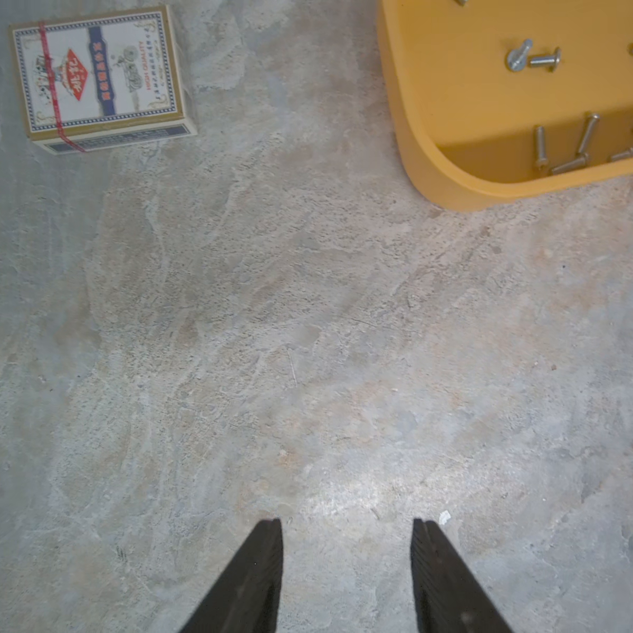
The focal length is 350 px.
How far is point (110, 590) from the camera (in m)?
0.223
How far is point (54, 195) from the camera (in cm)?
21.3
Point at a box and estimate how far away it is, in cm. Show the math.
Pixel: (118, 90)
Endpoints: (20, 93), (176, 69)
Size in the image = √((176 − 20)² + (93 − 69)²) = 158 px
Actual size ≈ 8.5 cm
Distance = focal length × actual size ÷ size in the image = 350 × 8.5 ÷ 158 = 18.8 cm
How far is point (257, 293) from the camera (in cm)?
22.0
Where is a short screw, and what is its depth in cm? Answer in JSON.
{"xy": [516, 58], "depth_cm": 21.2}
